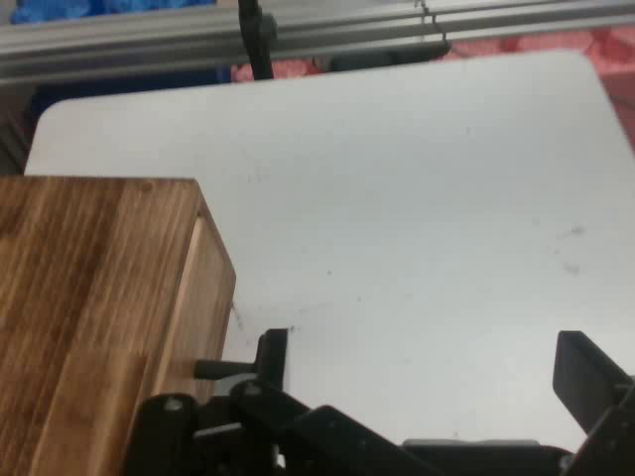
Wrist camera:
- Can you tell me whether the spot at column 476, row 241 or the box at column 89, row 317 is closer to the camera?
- That would be the box at column 89, row 317.
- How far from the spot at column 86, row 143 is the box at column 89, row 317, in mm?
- About 309 mm.
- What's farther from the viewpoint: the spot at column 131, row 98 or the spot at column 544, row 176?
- The spot at column 131, row 98 is the farther one.
